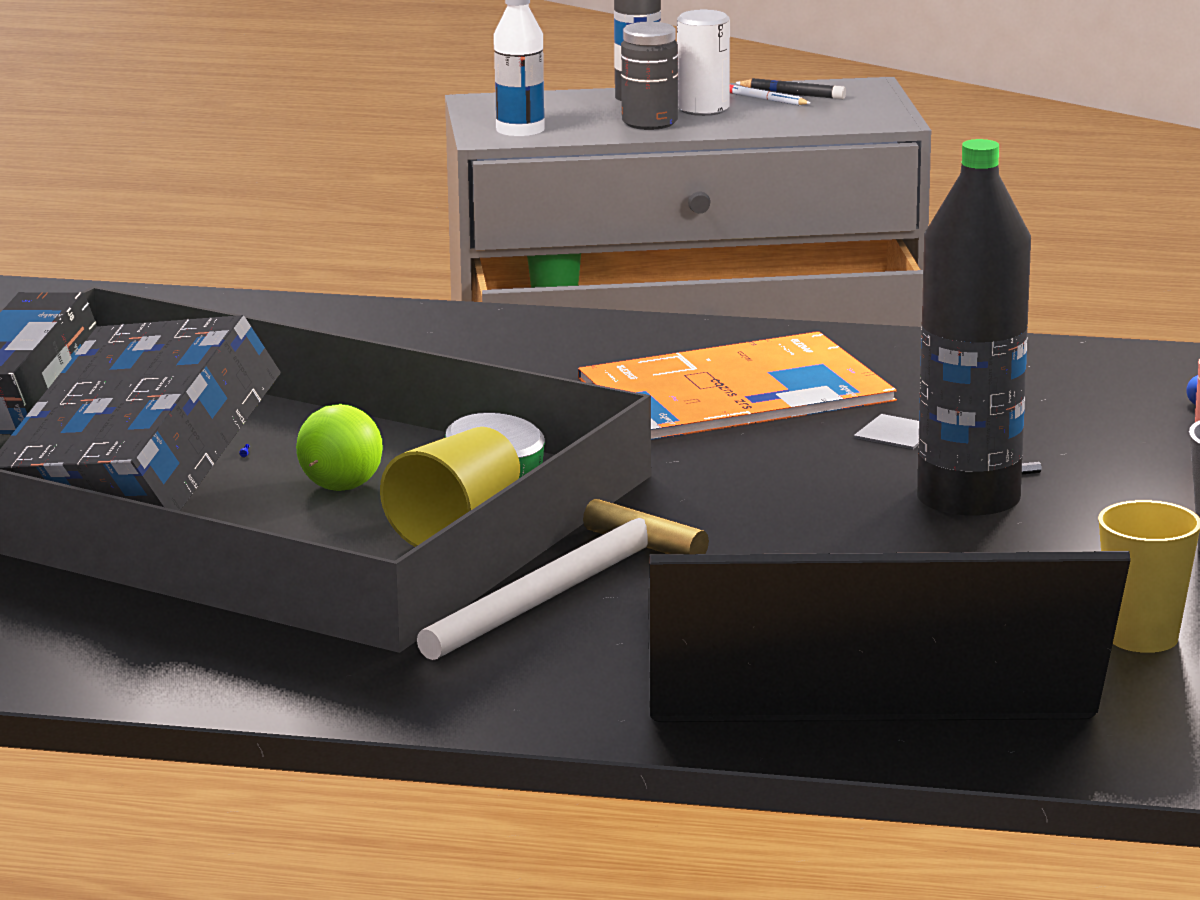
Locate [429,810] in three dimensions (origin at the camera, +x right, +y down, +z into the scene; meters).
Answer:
(-0.198, 0.419, 3.821)

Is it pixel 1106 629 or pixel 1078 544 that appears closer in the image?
pixel 1106 629

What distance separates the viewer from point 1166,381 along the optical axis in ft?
9.997

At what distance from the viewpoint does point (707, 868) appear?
12.101ft

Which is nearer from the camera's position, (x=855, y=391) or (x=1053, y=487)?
(x=1053, y=487)

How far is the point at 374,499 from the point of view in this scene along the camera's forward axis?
9.193ft

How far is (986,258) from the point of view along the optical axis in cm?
267.8

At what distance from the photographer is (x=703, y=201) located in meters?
4.041

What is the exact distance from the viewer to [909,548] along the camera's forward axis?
2.702m

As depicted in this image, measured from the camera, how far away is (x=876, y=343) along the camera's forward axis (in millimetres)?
3149

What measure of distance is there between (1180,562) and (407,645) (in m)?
0.593

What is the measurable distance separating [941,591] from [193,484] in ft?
2.286

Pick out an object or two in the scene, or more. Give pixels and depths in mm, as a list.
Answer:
- cup (445,481): 2760 mm
- box (37,347): 2848 mm

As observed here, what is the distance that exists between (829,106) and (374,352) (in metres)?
1.371

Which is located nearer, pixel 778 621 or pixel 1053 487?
pixel 778 621

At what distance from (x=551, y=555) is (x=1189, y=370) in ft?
2.355

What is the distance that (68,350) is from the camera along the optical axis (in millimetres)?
2890

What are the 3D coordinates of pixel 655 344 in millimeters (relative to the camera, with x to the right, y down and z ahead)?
(53, -101, 3153)
